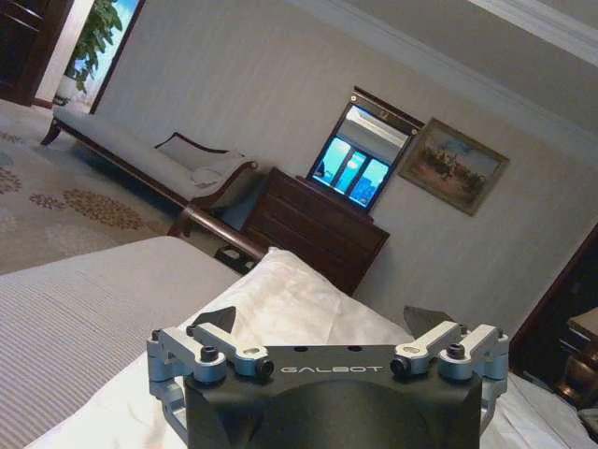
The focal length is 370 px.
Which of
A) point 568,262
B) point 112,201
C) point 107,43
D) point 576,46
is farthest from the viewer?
point 107,43

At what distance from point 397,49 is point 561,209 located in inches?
82.53

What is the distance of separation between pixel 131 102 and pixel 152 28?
0.765 m

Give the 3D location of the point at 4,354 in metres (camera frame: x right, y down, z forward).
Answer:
(-0.575, 0.236, 0.707)

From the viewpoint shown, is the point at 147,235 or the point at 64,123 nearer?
the point at 147,235

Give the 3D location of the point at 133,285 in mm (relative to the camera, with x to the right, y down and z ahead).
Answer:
(-532, 172, 1160)

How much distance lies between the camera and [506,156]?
3.369 metres

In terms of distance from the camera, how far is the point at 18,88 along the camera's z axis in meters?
3.810

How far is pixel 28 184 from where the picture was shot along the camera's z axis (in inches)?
94.25

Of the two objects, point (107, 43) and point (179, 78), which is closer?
point (179, 78)

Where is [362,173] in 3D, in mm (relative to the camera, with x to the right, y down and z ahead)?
(579, -553, 3544)

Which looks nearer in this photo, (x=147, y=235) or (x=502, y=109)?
(x=147, y=235)

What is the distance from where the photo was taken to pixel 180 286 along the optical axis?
132.2 cm

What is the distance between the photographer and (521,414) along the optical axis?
1.312m

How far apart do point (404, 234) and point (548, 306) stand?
1411mm

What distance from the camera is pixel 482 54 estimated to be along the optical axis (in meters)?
2.917

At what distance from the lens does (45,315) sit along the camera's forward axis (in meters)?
0.849

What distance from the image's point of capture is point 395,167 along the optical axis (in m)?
3.500

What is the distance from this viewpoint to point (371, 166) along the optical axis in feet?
11.561

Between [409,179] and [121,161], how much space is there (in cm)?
258.7

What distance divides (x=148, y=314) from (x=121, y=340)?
15.2cm

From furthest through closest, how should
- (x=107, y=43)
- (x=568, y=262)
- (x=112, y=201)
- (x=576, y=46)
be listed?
(x=107, y=43), (x=568, y=262), (x=112, y=201), (x=576, y=46)

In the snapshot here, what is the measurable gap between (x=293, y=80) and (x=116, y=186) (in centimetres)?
191.3
